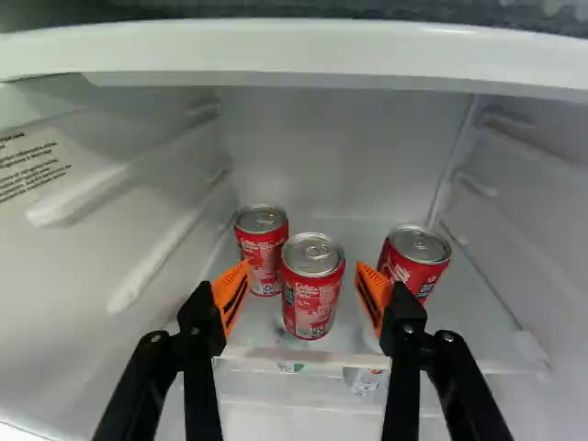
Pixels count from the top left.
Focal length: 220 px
### Distance of the red drink can at (415, 254) relative to the separate can at (313, 261)? Tell me briefly.
It's about 9.1cm.

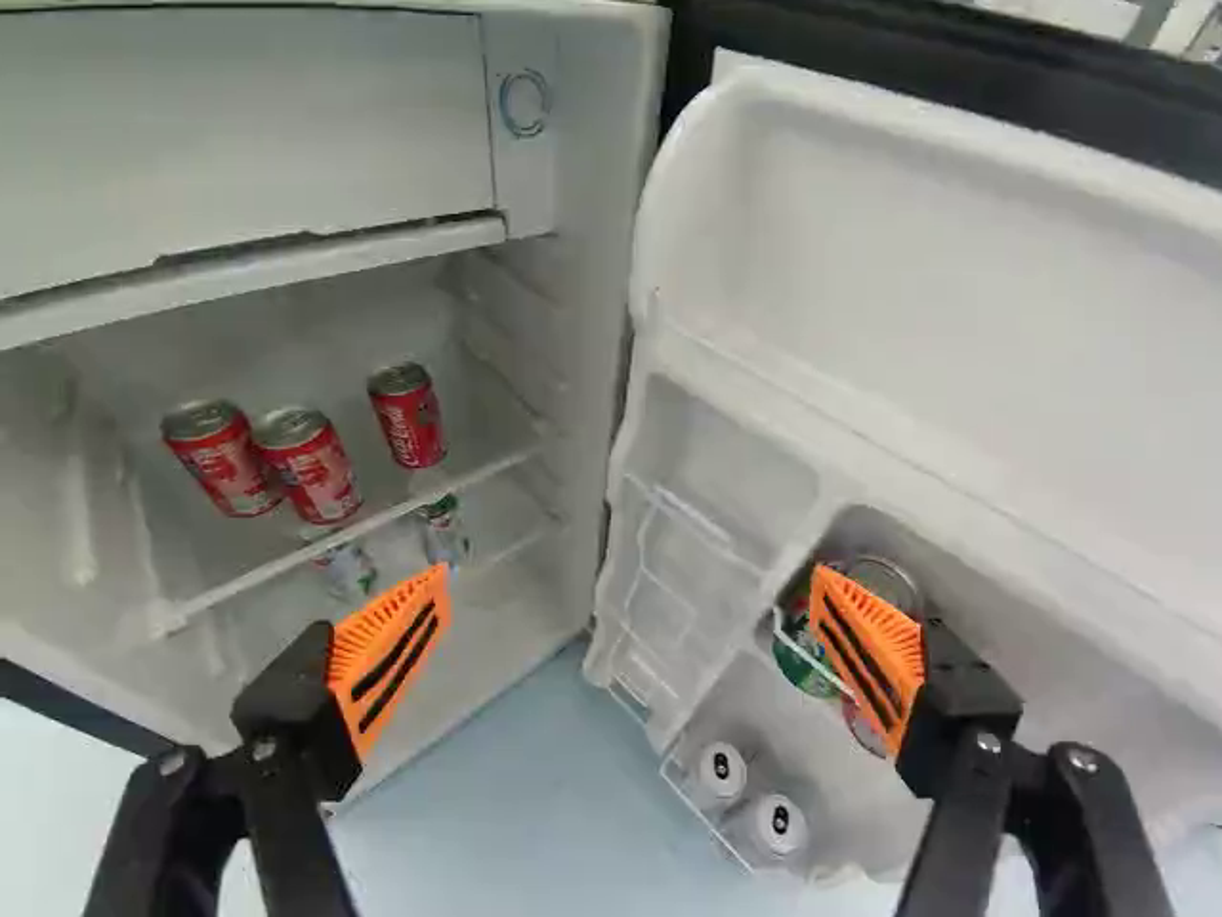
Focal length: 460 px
### Distance of the fridge at (760, 287) relative to the separate can at (205, 434)? Tell me briefly.
It's about 44.6cm.

